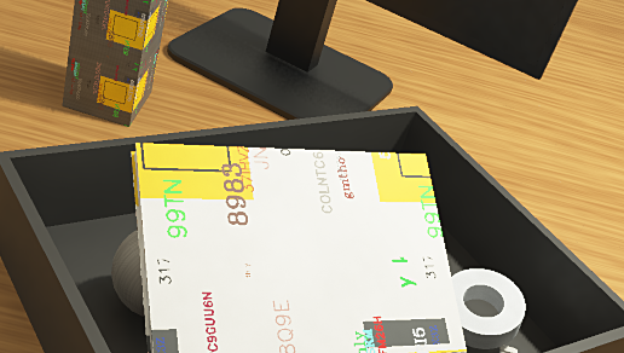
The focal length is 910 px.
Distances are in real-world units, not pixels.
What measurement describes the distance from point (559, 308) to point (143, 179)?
36.3 cm

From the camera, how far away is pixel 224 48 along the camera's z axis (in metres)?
1.000

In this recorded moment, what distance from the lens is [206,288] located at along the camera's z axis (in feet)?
1.894

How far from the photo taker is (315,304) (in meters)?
0.603

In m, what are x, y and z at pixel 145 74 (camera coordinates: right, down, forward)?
(-0.156, -0.096, 0.850)

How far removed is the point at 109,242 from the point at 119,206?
3.6 centimetres

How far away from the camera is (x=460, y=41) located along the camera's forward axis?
0.901 metres

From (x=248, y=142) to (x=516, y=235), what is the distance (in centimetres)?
24.0

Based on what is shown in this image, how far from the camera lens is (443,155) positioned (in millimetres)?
837

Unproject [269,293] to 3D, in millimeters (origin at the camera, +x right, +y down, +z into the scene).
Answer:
(-28, 76, 593)

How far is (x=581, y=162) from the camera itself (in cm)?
102.4

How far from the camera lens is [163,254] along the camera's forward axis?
0.575 metres

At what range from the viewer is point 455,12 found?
2.921 ft
